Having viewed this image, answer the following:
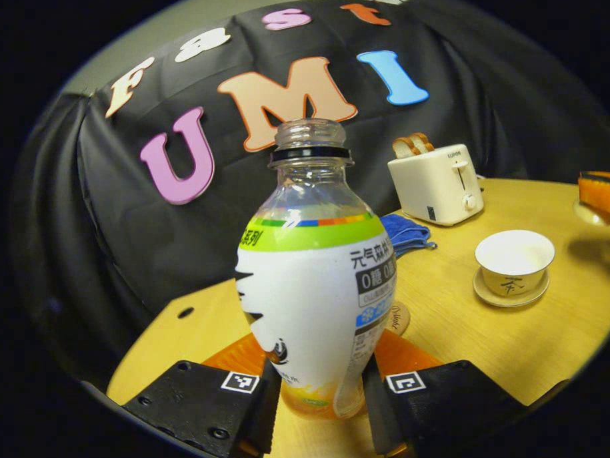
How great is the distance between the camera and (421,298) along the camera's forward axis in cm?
22.8

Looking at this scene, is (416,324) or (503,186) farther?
(503,186)

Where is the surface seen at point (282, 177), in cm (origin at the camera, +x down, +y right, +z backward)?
(-2.6, -1.0, -9.1)

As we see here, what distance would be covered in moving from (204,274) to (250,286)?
29.04 inches

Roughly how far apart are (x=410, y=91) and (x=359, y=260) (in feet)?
2.635

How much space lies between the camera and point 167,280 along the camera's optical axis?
0.653m

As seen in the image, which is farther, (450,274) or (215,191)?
(215,191)

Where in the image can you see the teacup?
(515,261)

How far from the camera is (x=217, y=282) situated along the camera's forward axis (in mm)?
716

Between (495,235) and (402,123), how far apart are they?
0.583 m

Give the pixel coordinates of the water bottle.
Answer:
(317, 281)

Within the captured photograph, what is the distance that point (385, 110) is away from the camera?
57.0cm

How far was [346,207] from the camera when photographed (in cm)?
7.8

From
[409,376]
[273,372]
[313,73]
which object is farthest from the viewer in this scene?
[313,73]

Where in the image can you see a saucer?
(509, 295)

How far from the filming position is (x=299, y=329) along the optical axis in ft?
0.214

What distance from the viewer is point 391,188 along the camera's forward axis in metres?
0.642

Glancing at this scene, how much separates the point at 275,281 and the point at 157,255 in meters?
0.786

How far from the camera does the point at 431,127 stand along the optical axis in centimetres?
56.0

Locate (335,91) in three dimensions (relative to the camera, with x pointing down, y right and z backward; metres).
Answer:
(-0.499, 0.085, -0.548)
